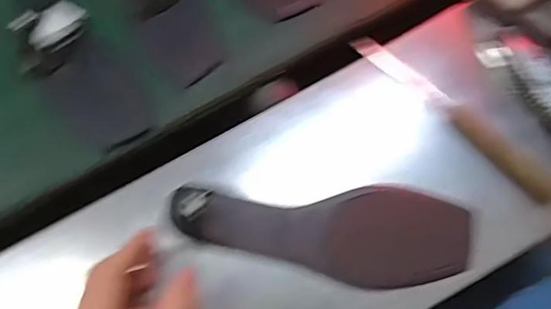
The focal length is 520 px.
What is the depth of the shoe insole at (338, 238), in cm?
39.3
